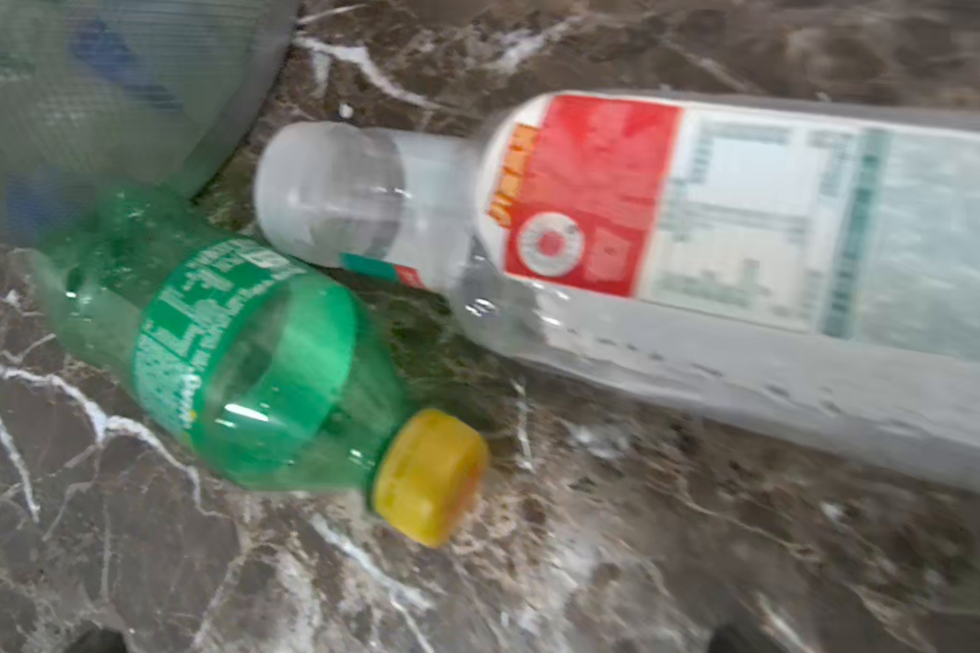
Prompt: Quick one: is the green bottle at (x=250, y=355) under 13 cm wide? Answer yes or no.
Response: Yes

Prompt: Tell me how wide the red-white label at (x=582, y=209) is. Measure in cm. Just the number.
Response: 2.9

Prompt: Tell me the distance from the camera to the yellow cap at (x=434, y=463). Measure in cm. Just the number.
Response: 14.9

